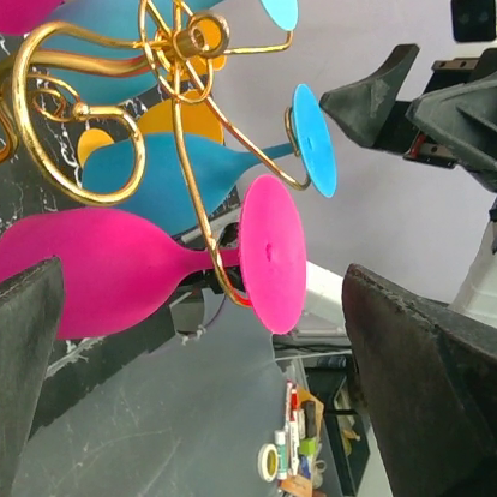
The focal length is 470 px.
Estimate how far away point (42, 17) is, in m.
0.316
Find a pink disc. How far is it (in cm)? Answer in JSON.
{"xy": [271, 239], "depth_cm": 22.9}
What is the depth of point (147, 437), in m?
0.609
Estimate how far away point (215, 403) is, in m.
0.744
